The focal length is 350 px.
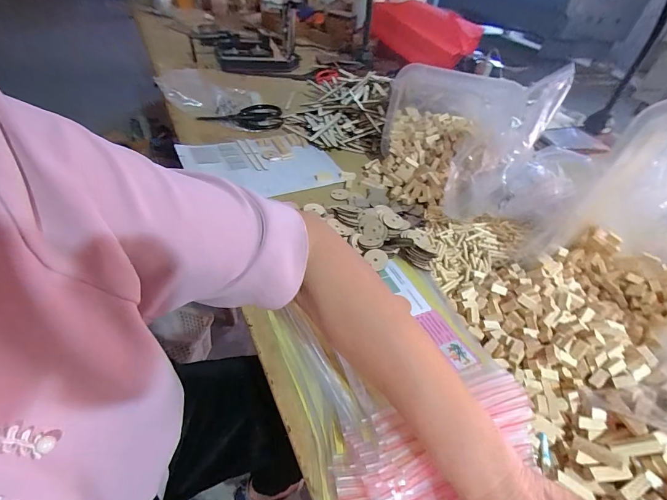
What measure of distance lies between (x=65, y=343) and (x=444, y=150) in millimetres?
660

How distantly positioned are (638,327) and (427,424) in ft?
1.14

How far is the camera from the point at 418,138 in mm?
688

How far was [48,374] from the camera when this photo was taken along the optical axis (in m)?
0.21

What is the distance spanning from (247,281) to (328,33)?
1.33 metres

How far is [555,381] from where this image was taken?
0.39 metres

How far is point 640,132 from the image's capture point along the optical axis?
37.2 cm

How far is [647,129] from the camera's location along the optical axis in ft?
1.21

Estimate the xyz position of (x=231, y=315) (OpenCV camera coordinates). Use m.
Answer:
(-0.362, 0.233, 1.234)

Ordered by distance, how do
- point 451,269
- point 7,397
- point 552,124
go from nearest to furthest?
point 7,397, point 451,269, point 552,124

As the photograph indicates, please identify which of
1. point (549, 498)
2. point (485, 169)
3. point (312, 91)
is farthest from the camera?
point (312, 91)

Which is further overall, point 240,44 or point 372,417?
point 240,44

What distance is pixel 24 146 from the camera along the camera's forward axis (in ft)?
0.53

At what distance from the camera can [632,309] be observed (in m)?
0.46

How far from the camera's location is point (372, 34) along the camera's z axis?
128.7cm

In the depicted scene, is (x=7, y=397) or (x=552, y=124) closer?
(x=7, y=397)

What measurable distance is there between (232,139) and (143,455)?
0.62 meters

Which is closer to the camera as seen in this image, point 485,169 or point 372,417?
point 372,417

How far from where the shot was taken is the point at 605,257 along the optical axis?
20.47 inches

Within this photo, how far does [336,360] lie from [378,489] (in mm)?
123

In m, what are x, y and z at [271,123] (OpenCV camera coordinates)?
(-0.137, -0.279, 0.769)

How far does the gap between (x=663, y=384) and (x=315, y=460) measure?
377mm

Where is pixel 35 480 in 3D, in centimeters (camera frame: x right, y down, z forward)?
(-17.8, 13.8, 20.8)
